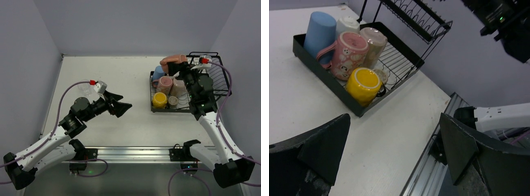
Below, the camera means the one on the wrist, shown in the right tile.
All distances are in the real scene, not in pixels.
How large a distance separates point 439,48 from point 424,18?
0.149 m

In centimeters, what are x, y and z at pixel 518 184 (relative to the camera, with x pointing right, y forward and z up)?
(3.7, 5.0, -2.7)

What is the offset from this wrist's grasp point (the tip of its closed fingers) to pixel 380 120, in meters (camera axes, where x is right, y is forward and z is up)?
(-0.059, 0.352, -0.042)

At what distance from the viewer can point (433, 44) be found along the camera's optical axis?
74.1 centimetres

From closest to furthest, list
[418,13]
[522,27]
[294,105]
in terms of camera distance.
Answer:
[522,27]
[294,105]
[418,13]

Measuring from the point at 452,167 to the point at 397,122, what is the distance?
42.0 centimetres

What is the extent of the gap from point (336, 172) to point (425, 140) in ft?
1.465

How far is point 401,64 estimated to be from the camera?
27.43 inches

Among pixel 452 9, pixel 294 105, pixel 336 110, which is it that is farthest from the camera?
pixel 452 9

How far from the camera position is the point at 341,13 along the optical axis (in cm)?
73.7

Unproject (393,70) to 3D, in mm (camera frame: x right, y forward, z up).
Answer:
(-36, 643, 114)

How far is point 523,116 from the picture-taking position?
40.0cm

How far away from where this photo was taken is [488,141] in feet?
0.263

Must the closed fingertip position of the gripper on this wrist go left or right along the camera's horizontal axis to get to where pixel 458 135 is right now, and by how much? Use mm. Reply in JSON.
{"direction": "right", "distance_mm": 42}

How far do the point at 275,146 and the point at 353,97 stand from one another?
0.339 m

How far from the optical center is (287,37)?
509 millimetres

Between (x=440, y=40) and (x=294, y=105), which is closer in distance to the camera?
(x=294, y=105)

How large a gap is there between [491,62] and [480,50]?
0.066 m

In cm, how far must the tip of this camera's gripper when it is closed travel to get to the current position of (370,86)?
28.2

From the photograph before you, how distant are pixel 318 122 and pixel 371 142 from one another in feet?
0.483

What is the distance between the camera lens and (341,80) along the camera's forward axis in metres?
0.499

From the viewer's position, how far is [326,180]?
10.6 centimetres

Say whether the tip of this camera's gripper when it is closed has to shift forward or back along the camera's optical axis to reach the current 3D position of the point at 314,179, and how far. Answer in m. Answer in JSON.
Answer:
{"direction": "back", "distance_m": 0.055}

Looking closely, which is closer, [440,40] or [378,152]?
[378,152]

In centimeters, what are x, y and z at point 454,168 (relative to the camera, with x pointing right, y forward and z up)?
(3.5, 10.5, -4.6)

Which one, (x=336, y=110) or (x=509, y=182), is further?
(x=336, y=110)

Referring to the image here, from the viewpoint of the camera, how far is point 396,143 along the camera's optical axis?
48.0 centimetres
